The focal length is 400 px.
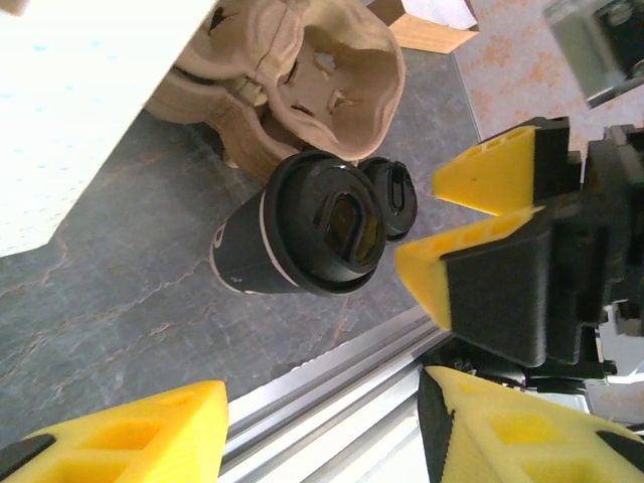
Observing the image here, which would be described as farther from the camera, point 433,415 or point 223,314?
point 223,314

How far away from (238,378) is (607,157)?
262 mm

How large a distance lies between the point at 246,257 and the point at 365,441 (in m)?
0.230

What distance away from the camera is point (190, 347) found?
0.279 m

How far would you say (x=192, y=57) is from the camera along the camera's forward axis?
226 mm

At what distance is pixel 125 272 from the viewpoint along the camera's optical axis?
26.2 cm

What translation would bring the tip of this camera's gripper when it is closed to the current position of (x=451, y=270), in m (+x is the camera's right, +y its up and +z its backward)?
(0.049, 0.024, -0.055)

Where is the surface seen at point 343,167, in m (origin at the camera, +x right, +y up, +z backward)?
(0.016, 0.045, -0.236)

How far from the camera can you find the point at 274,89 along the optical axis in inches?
9.97

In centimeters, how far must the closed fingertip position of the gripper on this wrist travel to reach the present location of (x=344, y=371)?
28.8

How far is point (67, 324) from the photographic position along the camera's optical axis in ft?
0.773

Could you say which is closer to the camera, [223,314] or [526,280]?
[526,280]

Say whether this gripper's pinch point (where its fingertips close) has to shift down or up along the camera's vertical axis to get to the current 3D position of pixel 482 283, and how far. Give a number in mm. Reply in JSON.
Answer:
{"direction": "up", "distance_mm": 20}

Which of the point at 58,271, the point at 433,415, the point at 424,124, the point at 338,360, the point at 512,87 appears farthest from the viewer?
the point at 512,87

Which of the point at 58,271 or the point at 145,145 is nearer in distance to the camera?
the point at 58,271

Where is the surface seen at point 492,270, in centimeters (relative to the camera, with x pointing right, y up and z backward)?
(6.2, -1.0, -14.0)

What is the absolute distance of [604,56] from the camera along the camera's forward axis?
0.131 metres

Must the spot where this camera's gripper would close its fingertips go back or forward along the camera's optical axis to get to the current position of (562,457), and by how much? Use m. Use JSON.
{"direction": "back", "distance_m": 0.037}

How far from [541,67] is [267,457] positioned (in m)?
0.720

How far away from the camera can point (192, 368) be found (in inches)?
10.89

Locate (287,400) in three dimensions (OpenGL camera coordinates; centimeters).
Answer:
(-2.5, -13.0, -32.5)

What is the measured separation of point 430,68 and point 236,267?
0.489 meters

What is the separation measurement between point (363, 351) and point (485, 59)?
0.617 metres

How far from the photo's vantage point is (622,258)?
123 mm

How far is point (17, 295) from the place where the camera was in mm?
223

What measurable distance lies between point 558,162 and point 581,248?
0.100m

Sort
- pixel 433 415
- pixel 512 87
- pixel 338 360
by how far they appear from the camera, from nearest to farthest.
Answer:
pixel 433 415 < pixel 338 360 < pixel 512 87
